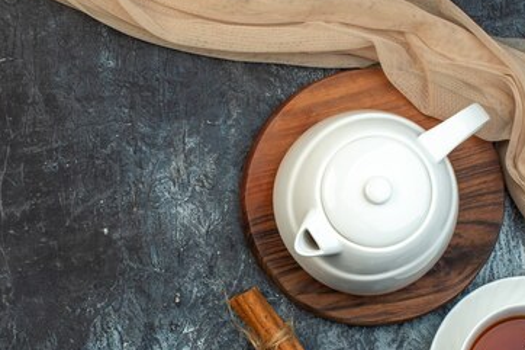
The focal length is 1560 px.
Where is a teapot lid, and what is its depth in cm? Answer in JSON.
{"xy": [377, 190], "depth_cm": 106.3}
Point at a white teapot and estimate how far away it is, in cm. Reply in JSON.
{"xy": [370, 198], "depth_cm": 106.8}
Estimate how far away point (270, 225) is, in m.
1.175
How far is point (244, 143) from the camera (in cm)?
121.5
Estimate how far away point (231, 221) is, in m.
1.207
